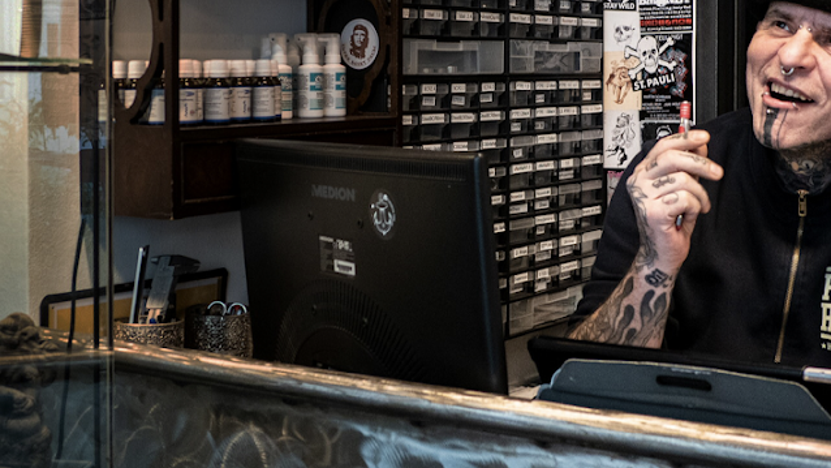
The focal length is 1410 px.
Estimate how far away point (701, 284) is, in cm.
246.1
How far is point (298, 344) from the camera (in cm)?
187.5
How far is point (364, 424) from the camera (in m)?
1.621
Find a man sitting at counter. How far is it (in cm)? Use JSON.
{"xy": [818, 214], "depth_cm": 243.6}
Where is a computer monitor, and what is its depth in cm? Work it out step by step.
Location: (373, 261)
Edges: (236, 171), (503, 347)
Apparent span = √((503 − 236)² + (347 − 171)²) = 320 px
Physical span ≈ 39.8 cm
Depth = focal length × physical span ÷ apparent span = 1410 × 39.8 ÷ 320 = 175.4 cm
